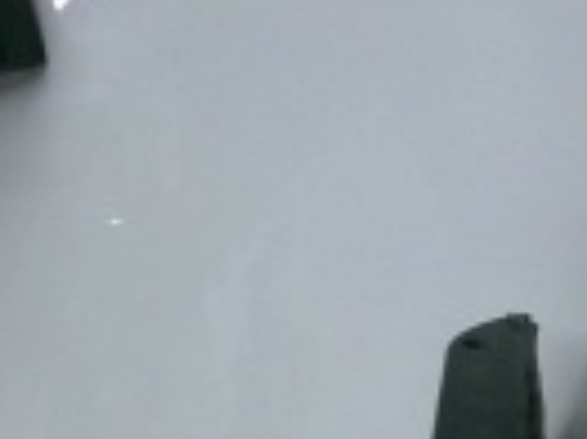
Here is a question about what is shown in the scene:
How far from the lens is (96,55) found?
22.3 cm

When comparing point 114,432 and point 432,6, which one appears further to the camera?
point 114,432

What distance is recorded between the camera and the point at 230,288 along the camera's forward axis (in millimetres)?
187

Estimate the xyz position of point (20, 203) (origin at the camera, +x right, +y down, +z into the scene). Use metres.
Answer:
(-0.055, -0.002, 0.226)

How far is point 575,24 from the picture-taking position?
0.130m

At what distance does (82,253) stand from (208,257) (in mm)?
35

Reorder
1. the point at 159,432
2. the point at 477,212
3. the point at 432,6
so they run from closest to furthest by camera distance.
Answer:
1. the point at 477,212
2. the point at 432,6
3. the point at 159,432

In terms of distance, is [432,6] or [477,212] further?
[432,6]

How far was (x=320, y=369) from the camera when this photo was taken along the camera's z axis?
0.166 m

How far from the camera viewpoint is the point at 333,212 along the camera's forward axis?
0.572 ft

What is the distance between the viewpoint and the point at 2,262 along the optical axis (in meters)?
0.225

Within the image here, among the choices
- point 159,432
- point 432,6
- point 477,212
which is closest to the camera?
point 477,212

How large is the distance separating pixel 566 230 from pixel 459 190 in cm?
3.1

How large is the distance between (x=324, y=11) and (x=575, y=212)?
81 millimetres

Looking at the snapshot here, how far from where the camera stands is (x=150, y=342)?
0.646 feet

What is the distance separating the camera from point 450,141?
6.13 inches

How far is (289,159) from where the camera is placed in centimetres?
18.5

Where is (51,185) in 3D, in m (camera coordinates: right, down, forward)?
(-0.049, -0.006, 0.223)

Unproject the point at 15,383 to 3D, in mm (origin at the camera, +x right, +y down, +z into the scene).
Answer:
(-55, 34, 215)

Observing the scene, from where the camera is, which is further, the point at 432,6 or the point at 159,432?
the point at 159,432

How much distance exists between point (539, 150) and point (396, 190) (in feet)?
0.120

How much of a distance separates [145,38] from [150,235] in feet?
0.135

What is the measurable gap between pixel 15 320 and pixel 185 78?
62 mm
